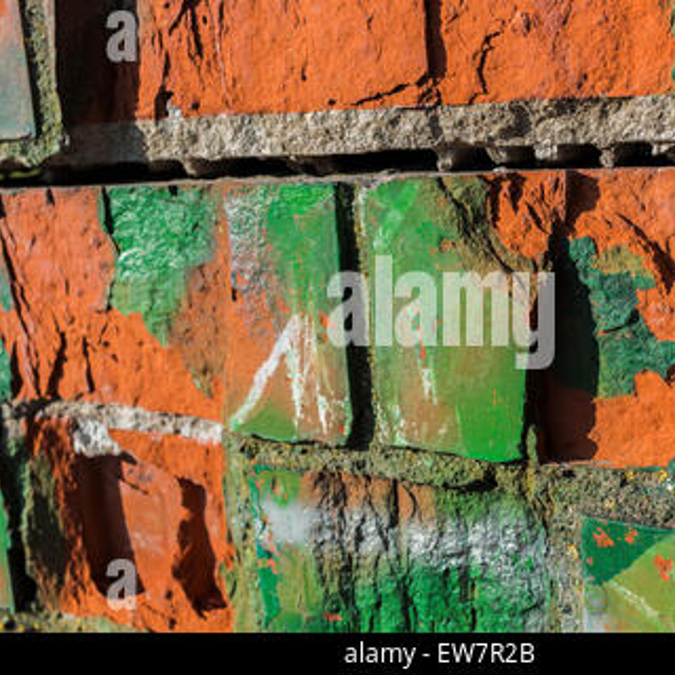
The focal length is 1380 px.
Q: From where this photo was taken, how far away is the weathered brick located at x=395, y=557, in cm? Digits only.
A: 54.5
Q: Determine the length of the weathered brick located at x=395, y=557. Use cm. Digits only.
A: 11.5
